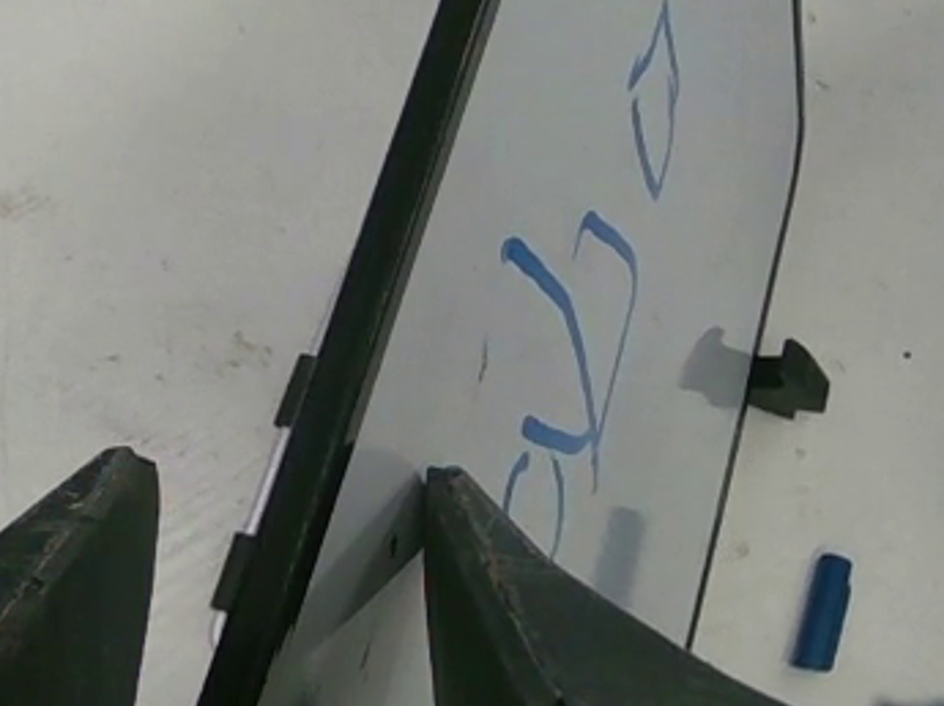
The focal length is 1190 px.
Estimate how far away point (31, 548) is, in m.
0.109
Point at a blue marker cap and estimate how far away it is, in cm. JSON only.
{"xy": [827, 595], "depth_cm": 40.9}
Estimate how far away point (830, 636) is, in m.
0.405
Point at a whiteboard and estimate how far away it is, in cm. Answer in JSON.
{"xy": [559, 376], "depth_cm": 19.9}
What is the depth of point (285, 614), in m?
0.121
